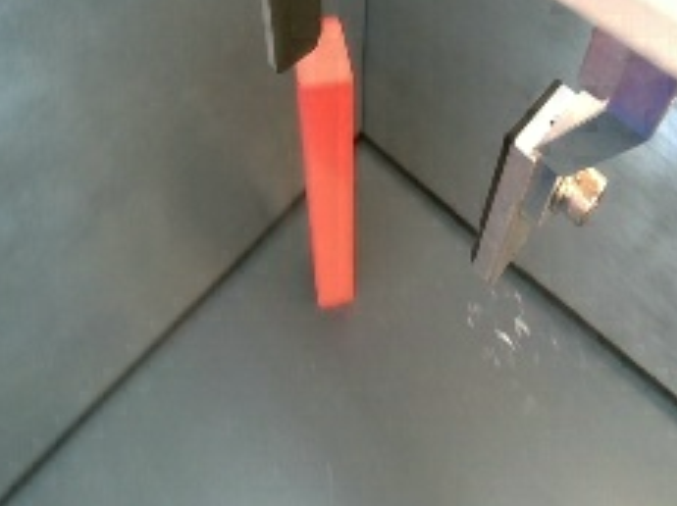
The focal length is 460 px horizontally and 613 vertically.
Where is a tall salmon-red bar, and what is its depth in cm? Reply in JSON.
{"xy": [325, 77], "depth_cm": 22.3}
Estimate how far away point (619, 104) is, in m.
0.092
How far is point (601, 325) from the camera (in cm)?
31.4
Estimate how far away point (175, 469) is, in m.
0.284
